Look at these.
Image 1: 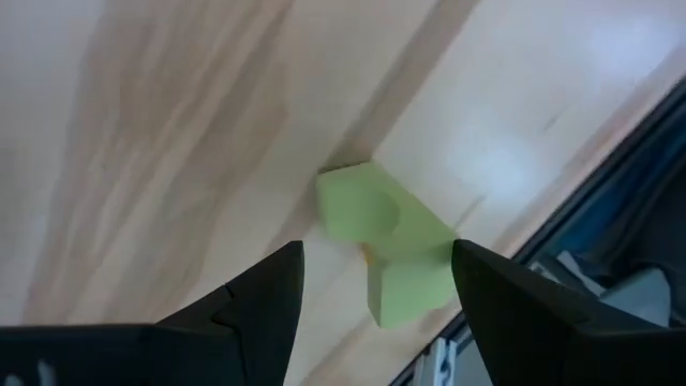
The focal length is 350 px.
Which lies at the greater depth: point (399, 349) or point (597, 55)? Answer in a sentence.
My answer is point (399, 349).
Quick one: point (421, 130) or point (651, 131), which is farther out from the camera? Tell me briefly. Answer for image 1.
point (651, 131)
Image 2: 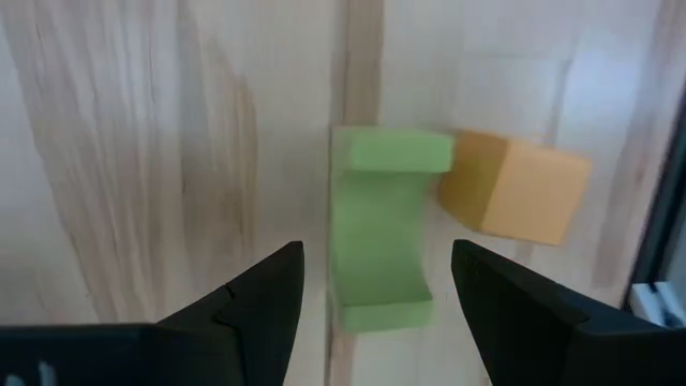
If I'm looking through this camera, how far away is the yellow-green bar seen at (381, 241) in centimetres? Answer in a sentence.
It's roughly 12 cm from the lens.
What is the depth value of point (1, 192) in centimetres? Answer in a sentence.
The camera is 10 cm from point (1, 192).
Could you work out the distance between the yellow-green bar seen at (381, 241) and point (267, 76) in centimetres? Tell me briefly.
~6 cm
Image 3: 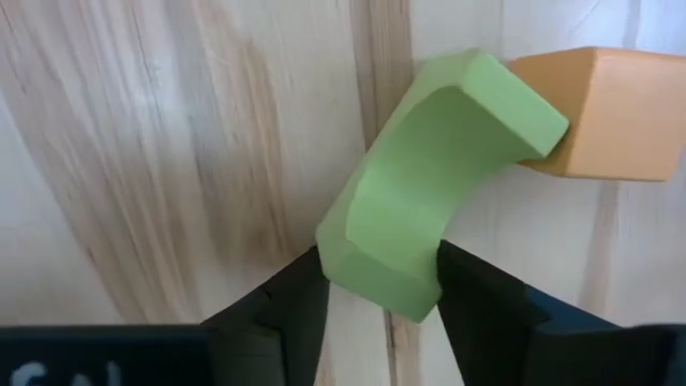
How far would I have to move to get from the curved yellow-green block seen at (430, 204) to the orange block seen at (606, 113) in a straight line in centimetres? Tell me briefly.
About 4 cm.
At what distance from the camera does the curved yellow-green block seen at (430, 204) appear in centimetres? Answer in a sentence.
That's 9 cm.
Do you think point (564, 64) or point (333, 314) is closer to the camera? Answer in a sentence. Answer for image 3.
Point (564, 64) is the nearer one.
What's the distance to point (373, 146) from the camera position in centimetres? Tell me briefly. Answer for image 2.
Maybe 9 cm.
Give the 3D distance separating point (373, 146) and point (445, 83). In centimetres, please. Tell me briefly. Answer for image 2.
Roughly 5 cm in a straight line.
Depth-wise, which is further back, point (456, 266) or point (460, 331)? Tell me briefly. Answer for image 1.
Looks like point (460, 331).
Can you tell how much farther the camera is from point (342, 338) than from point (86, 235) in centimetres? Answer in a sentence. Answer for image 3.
I'd say 2 cm.
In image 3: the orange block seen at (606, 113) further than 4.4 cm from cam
Yes.
